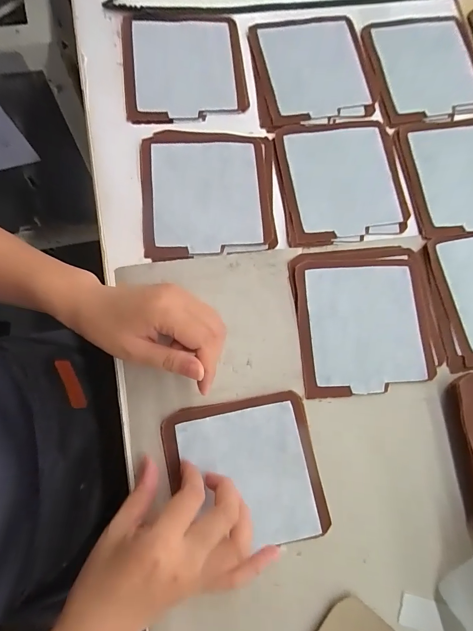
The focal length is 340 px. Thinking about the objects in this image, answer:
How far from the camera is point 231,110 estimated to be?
0.405 meters

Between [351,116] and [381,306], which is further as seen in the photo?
[351,116]

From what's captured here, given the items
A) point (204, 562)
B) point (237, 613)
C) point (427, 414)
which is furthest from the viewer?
point (427, 414)

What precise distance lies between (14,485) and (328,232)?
1.199 ft

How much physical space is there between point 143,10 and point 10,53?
0.266 meters

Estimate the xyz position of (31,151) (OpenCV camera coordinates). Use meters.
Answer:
(-0.389, -0.298, 0.689)

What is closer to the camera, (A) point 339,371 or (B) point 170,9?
(A) point 339,371

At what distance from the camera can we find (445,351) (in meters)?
0.336

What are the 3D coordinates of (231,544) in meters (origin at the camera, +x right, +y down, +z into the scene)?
(-0.004, 0.165, 0.221)

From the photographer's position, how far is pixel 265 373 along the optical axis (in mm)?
318

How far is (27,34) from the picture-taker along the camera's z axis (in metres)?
0.551

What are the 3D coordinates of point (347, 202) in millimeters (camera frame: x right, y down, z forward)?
(113, -109, 373)

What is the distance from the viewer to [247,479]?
279 mm

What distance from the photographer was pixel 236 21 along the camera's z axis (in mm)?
445

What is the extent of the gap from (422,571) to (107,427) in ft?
1.120

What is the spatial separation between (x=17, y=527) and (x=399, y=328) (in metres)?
0.377

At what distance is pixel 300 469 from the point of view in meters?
0.284

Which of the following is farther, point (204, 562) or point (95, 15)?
point (95, 15)

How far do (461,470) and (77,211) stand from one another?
113.9 cm

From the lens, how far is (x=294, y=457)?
28.7 centimetres

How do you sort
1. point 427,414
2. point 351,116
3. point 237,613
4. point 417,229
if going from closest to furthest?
point 237,613 → point 427,414 → point 417,229 → point 351,116

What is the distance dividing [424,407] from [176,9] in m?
0.500

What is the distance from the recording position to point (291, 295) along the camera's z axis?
1.129 ft
